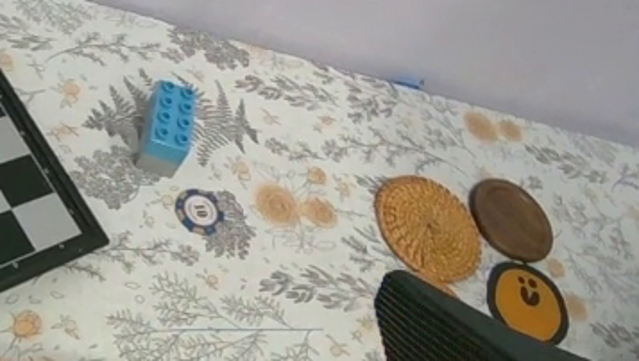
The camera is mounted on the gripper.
Q: Depth difference? the point at [602, 179] vs. the point at [532, 6]. (Unit: meters) Leave out the unit.
A: 0.132
Q: depth from camera for the point at [437, 9]
(Unit: meters) Leave out the unit.
A: 0.748
Q: Which is closest to the camera between the point at [339, 360] and the point at [344, 152]?
A: point at [339, 360]
Q: Estimate how far from the lens the point at [360, 276] is. (Unit: meters) Leave out the unit.
A: 0.646
Q: In this photo, does the point at [496, 113] lie less than 0.4 m from the point the shot was taken from?
A: no
Q: how far is it the point at [602, 179] to the point at [339, 360]
(Unit: meters) Leave out the unit.
A: 0.440
